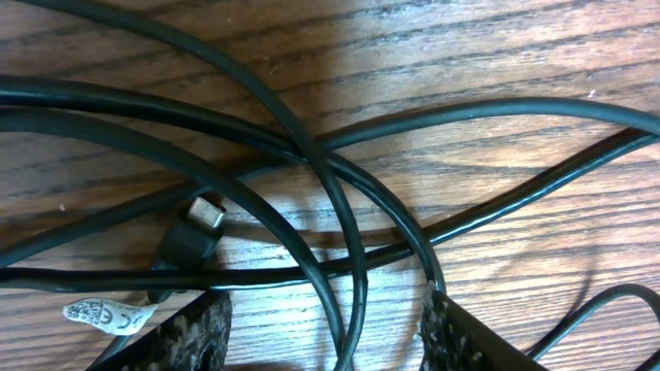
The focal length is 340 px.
**Looking at this photo, is point x=441, y=14 or point x=541, y=266 farther from where the picture was taken?**
point x=541, y=266

**I'd like the distance from the camera to point x=207, y=145. Round it.**
8 centimeters

**Looking at this photo, what's the depth of point x=107, y=275? Round it.**
8 centimeters

**What depth does the camera see point x=359, y=83 at? Round it.**
8 centimeters

**Between point x=207, y=145 and point x=441, y=14, what's the distance? Round it.**
6 centimeters

**What's the distance to point x=404, y=157 from the camera position? Round it.**
9 centimeters

